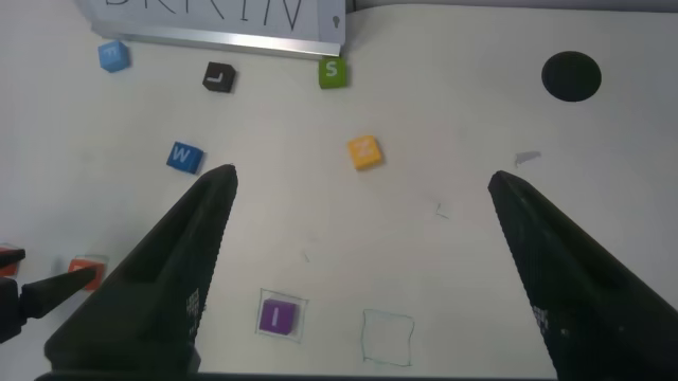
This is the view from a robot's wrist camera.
Checking: how far is the point at column 27, row 250 from my camera right now? No need to be exact. ~41 cm
what is distance of the point at column 432, row 257 to the camera
No need to be exact. ~35 cm
Looking at this photo, what's the depth of the point at column 135, row 293? No need to be exact. ~7 cm
Of the point at column 295, row 220 and the point at column 572, row 270, which lies nearer to the camera? the point at column 572, row 270
I'm checking: the point at column 302, row 97 further than 51 cm from the camera? no
distance from camera to the point at column 645, row 223? No need to be exact. ~33 cm
